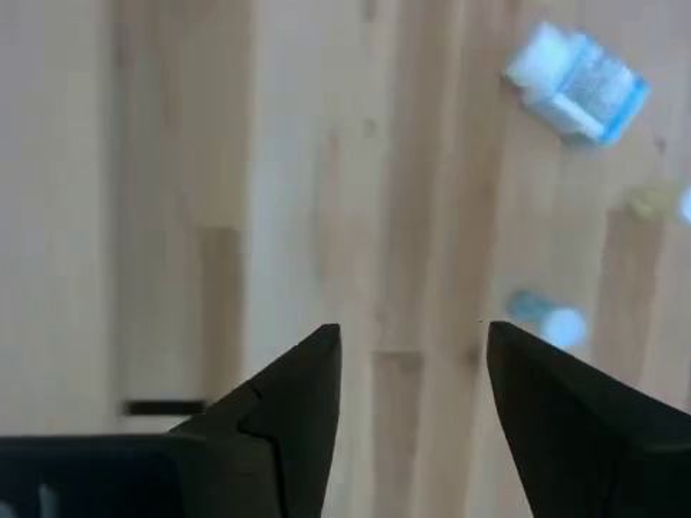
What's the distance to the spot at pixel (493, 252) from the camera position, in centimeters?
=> 33.4 cm
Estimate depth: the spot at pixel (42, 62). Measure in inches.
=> 11.8 in
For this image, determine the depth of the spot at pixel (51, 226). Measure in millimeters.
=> 314 mm
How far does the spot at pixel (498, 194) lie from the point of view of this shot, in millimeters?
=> 329 mm
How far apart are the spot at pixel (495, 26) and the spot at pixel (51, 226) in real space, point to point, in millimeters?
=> 326 mm
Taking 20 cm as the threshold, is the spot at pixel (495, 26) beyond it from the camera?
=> Yes
